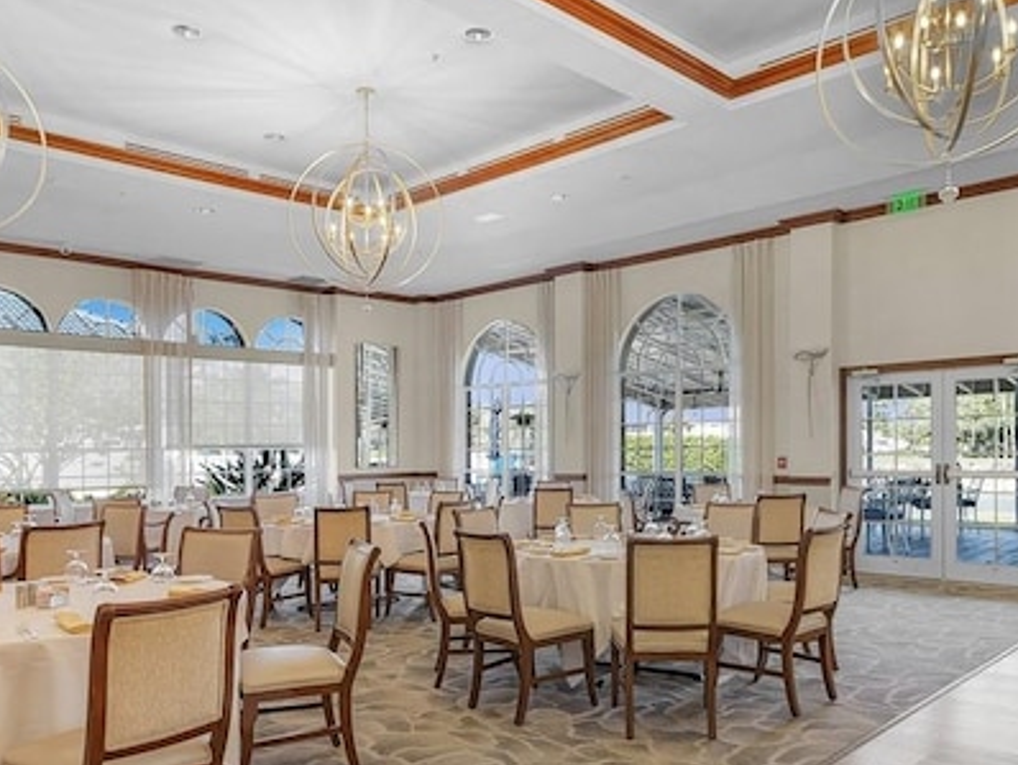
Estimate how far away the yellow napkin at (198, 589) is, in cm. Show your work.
Edges: (168, 590), (228, 584)
Real size ≈ 26.8 cm
Apparent size = sqrt((228 - 168)^2 + (590 - 584)^2) = 60 px
Focal length ≈ 890 px
Distance from the camera = focal length * real size / apparent size = 890 * 26.8 / 60 = 397.5 cm
